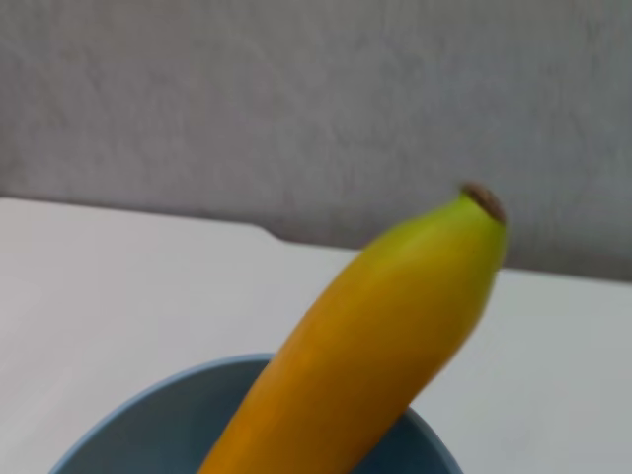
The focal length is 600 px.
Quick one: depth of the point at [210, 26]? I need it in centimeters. Roughly 51.6 cm
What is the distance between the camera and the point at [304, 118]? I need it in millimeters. Roughly 536 mm
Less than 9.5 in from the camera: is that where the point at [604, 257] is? No
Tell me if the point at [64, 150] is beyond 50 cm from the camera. Yes
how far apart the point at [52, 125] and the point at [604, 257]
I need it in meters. Roughly 0.579 m
